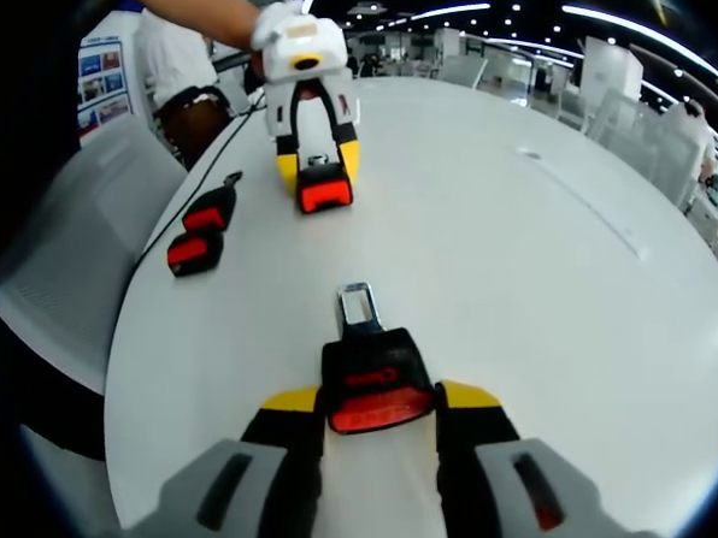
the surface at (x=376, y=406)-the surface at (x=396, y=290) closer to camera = surface at (x=376, y=406)
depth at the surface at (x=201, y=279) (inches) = 7.8
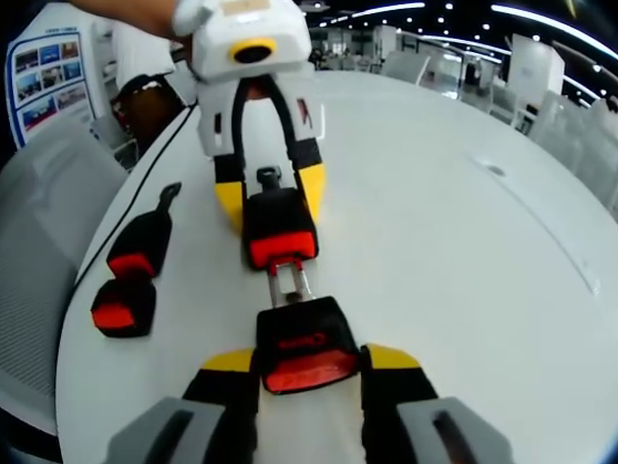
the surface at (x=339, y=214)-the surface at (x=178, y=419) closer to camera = surface at (x=178, y=419)
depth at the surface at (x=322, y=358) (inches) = 3.8
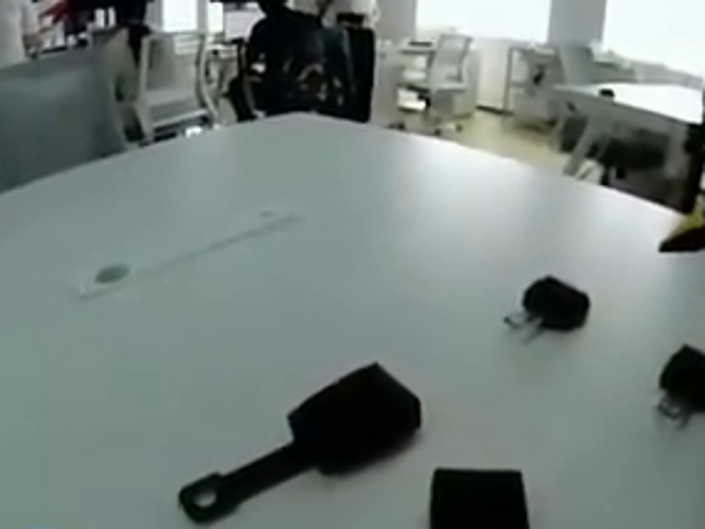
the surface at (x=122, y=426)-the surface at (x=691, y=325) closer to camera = surface at (x=122, y=426)
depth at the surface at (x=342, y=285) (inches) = 19.6
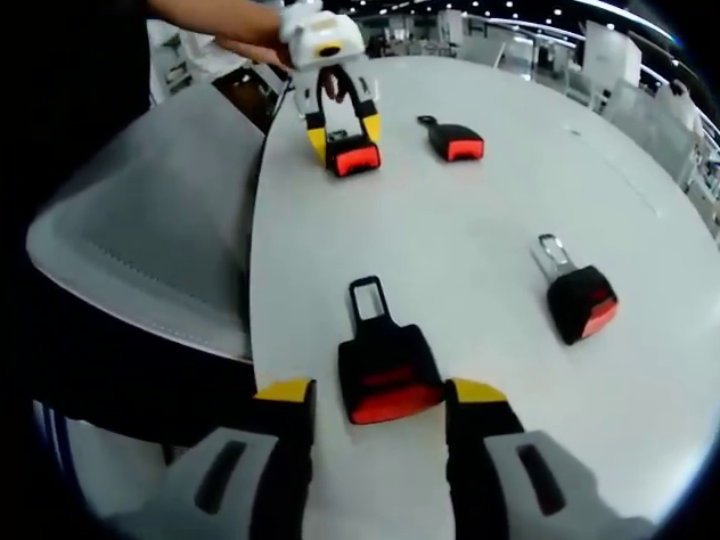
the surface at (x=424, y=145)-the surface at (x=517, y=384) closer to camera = surface at (x=517, y=384)
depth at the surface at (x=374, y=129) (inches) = 9.8
